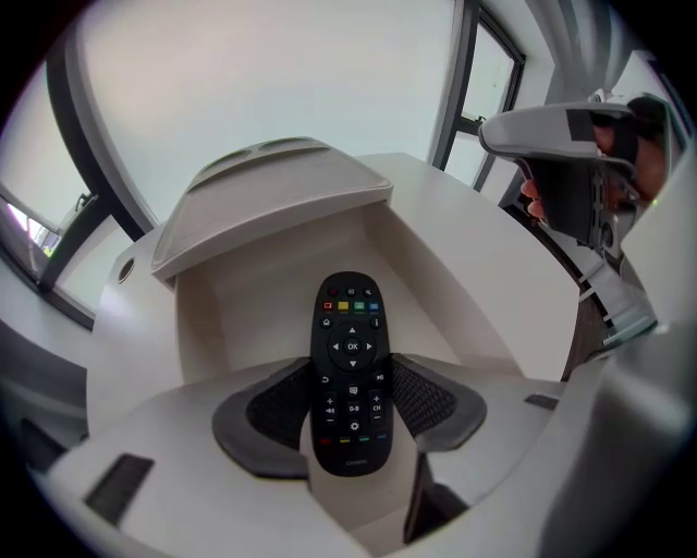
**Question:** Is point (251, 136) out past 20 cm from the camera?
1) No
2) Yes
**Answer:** 2

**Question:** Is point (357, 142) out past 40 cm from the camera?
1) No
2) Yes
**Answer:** 2

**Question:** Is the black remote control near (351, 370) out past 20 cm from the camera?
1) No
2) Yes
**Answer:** 1

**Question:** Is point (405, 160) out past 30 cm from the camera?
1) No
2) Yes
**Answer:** 2

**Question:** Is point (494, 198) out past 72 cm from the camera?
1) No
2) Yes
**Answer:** 2

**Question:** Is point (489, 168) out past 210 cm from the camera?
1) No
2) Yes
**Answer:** 1

